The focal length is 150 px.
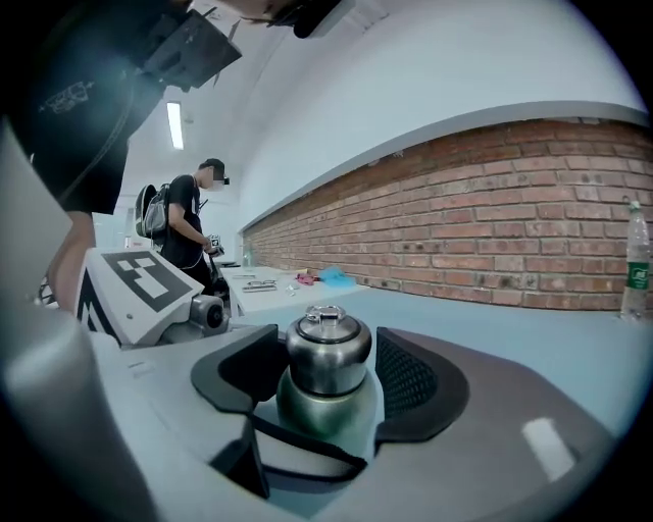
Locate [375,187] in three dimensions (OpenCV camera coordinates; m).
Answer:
(0.265, -0.370, 0.725)

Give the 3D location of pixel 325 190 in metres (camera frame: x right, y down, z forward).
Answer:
(0.013, -0.485, 1.025)

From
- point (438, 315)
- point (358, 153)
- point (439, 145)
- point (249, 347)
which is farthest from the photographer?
point (358, 153)

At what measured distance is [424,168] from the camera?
52.8 centimetres

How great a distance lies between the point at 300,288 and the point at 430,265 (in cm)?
57.3

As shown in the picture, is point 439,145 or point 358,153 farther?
point 358,153

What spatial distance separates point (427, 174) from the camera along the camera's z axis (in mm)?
526

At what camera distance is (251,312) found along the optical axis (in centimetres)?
40.9

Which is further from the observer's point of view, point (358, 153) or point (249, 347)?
point (358, 153)

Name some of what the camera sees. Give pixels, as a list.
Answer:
- person [189,229]
- plastic bottle [635,260]

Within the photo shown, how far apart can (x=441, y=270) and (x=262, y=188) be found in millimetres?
1985

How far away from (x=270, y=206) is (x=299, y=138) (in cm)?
71.4

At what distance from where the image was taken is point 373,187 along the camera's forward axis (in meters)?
0.733

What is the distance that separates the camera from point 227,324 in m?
0.112

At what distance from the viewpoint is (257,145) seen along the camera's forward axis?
7.474 feet

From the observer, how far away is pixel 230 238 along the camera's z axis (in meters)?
3.208

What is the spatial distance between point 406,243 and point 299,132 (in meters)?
1.262

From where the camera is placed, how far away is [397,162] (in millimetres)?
621
